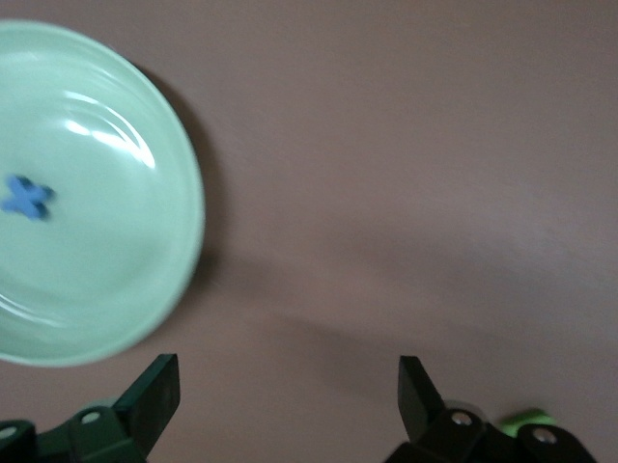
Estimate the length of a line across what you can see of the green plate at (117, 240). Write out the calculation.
True span ≈ 18.3 cm
Opposite edges: (102, 45), (102, 358)
Apparent span = 358 - 45 = 313 px
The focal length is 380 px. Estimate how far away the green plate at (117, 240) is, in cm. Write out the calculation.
Depth = focal length * true span / apparent span = 380 * 18.3 / 313 = 22.2 cm
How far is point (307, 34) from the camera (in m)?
0.227
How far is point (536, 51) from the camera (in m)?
0.228
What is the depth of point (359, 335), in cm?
25.1
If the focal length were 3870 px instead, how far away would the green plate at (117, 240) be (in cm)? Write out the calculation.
Depth = focal length * true span / apparent span = 3870 * 18.3 / 313 = 226.3 cm
